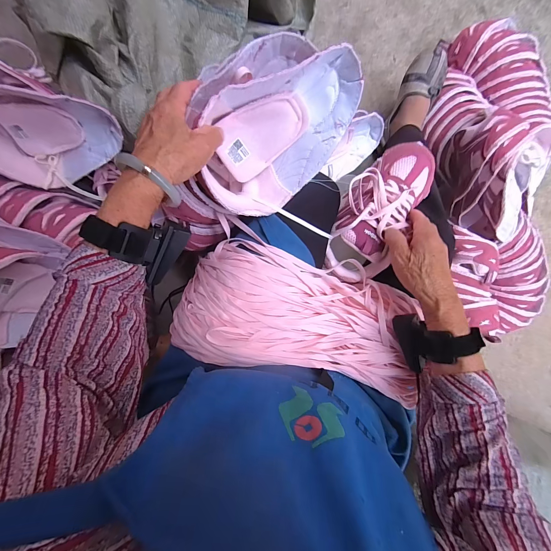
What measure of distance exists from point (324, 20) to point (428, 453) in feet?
3.078

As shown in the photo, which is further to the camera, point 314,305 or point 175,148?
point 314,305

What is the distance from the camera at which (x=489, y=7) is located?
745 millimetres

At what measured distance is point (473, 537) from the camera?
0.753 feet

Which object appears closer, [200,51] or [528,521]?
[528,521]

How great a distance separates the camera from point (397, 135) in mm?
659

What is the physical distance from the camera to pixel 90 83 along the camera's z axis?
0.422 metres

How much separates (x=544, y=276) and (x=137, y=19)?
39.29 inches

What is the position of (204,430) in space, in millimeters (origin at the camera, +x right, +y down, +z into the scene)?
(-55, 120, 216)

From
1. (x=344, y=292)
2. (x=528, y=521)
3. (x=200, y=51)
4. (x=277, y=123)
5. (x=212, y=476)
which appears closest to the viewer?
(x=212, y=476)

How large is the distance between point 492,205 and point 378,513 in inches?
24.22

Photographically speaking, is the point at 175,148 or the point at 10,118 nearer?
the point at 175,148

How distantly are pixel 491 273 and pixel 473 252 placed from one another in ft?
0.189

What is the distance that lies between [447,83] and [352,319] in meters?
0.649

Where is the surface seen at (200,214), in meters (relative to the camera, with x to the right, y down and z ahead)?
(-0.106, -0.086, 0.393)

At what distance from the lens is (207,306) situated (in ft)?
1.209

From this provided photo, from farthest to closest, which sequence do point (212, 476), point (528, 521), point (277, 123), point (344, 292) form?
point (344, 292)
point (277, 123)
point (528, 521)
point (212, 476)

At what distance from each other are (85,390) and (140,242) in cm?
13.8

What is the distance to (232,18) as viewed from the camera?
0.480m

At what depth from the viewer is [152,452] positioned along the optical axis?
0.583 feet

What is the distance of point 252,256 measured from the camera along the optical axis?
1.221 feet

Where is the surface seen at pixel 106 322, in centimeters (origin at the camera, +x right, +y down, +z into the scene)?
(-15.4, 4.2, 25.4)

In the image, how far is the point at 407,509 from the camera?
0.748 feet
